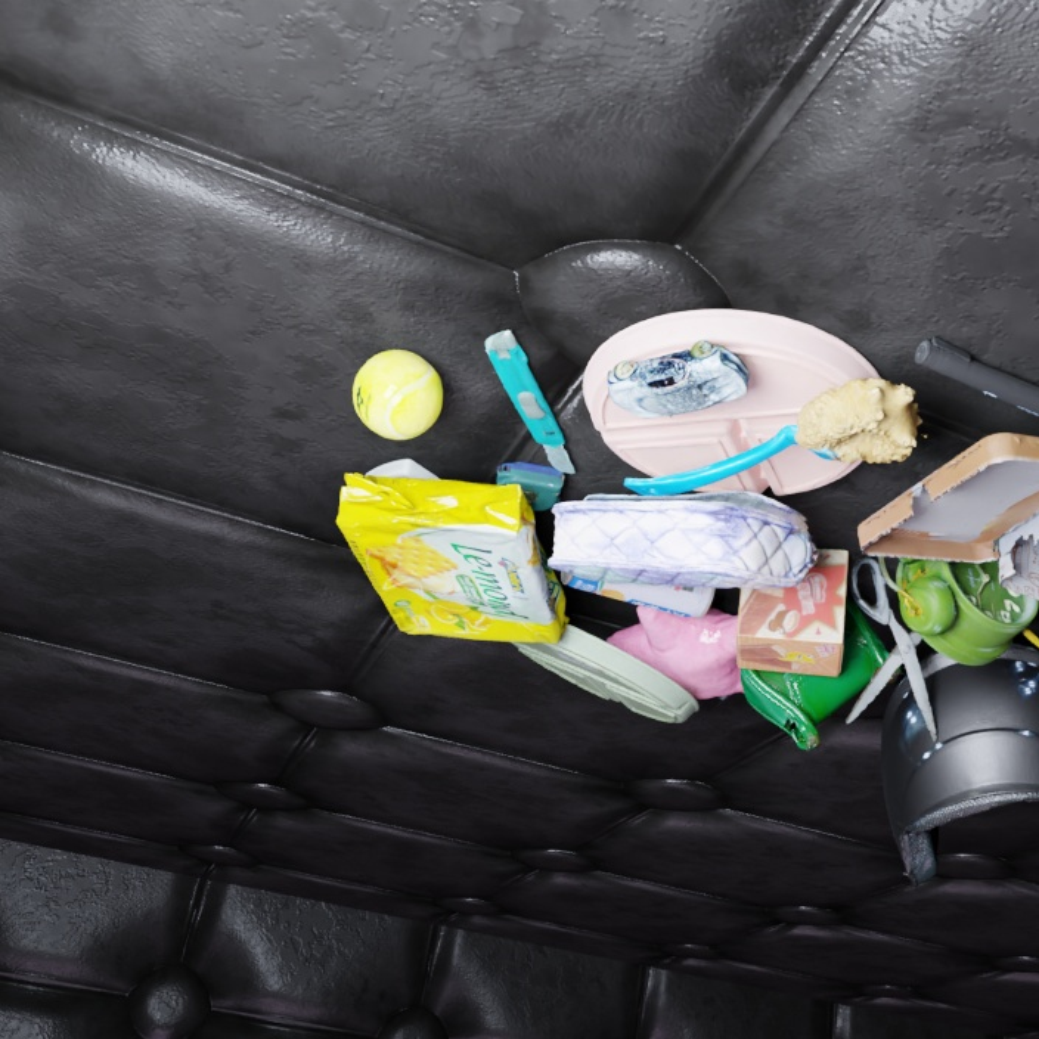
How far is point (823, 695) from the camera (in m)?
1.24
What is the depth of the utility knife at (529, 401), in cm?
104.7
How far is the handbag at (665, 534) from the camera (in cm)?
110.6
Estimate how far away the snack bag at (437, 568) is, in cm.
117.8
